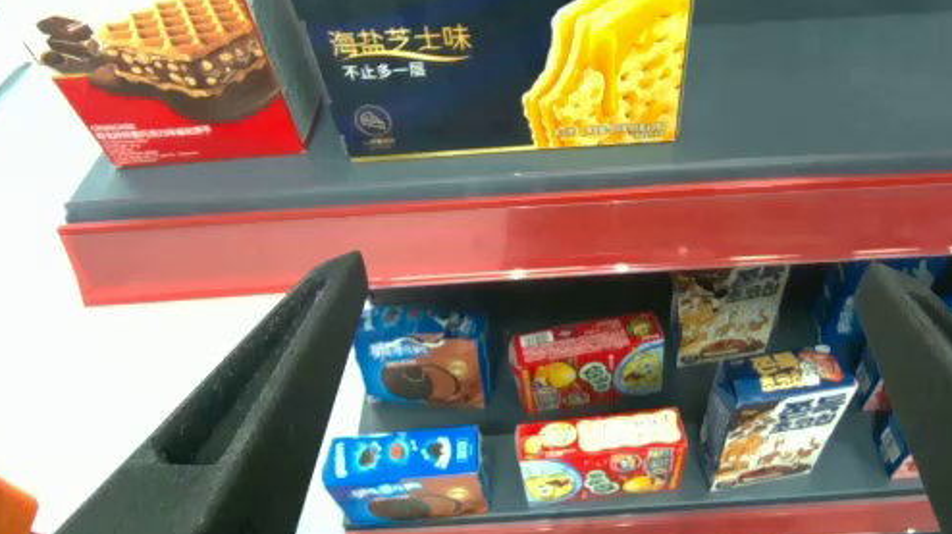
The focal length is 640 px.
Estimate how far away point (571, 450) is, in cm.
57.3
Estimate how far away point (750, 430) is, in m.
0.541
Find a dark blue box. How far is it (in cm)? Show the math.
Position in the image: (503, 58)
Edge pixels: (318, 59), (685, 59)
Size in pixels = 685 − 318 = 367 px
Physical size ≈ 15.6 cm
Depth = focal length × physical size / size in pixels = 640 × 15.6 / 367 = 27.2 cm
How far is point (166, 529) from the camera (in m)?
0.071
